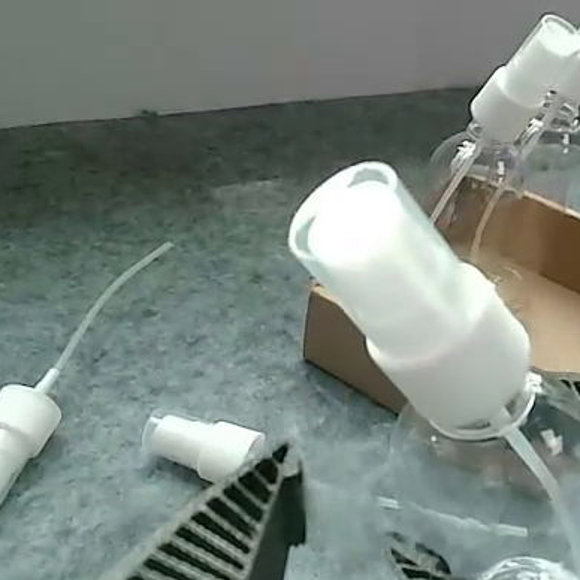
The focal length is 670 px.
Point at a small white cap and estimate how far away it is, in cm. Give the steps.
Pixel: (511, 96)
Opposite edges: (509, 63), (546, 93)
Span in the image = sqrt((546 - 509)**2 + (93 - 63)**2) = 48 px
Actual span ~ 1.7 cm
Distance from the camera = focal length * actual span / span in the image = 670 * 1.7 / 48 = 23.7 cm
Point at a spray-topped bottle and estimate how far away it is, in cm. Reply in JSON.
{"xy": [495, 461], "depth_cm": 12.8}
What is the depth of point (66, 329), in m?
0.30
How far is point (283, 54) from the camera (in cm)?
47.2
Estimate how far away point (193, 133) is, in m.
0.44
